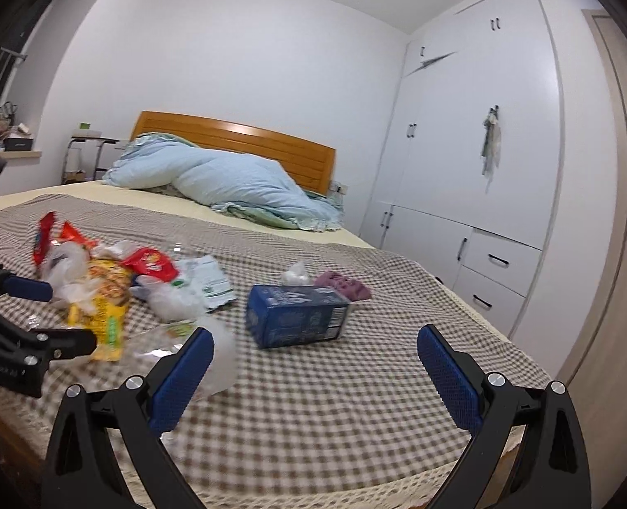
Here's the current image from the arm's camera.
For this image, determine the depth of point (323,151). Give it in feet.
6.7 feet
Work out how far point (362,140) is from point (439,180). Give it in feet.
3.3 feet
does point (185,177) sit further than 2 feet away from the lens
yep
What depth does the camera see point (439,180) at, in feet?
4.6 feet
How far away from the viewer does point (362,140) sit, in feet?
7.0 feet
